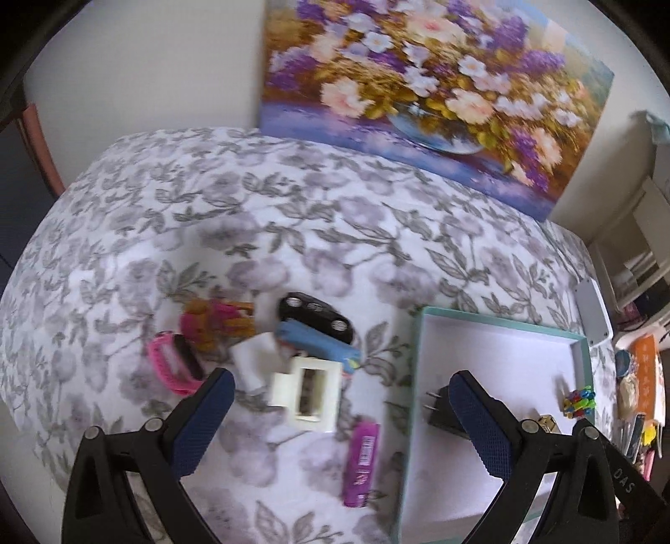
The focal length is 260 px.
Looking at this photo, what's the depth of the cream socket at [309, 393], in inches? About 6.5 inches.
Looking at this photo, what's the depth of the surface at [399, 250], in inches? About 11.9 inches.
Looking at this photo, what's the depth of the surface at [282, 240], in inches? About 11.4 inches.
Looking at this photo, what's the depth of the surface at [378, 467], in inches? About 7.5 inches.
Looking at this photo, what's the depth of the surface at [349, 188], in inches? About 13.7 inches.
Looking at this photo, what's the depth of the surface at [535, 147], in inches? About 11.5 inches.
